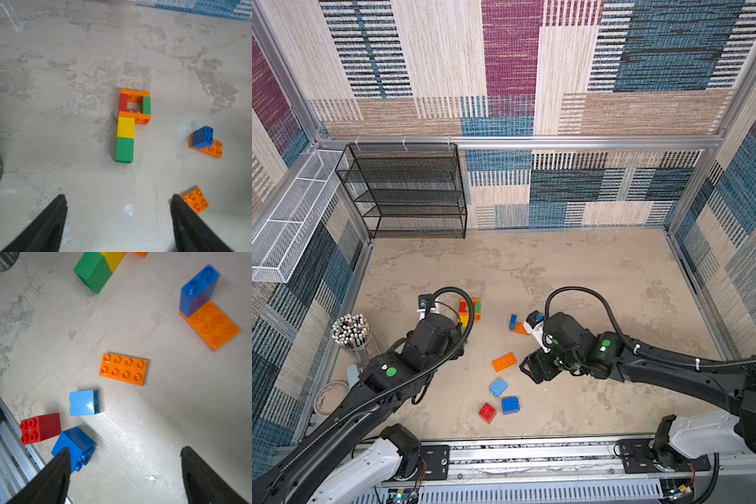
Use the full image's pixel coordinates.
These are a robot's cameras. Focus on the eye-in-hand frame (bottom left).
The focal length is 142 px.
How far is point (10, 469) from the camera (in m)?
0.24
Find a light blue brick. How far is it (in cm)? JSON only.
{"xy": [83, 402], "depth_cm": 19.7}
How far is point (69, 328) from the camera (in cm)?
23.8
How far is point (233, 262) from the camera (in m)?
0.17
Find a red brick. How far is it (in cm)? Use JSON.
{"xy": [40, 428], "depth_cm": 19.0}
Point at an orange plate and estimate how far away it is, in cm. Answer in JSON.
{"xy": [208, 317], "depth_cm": 16.6}
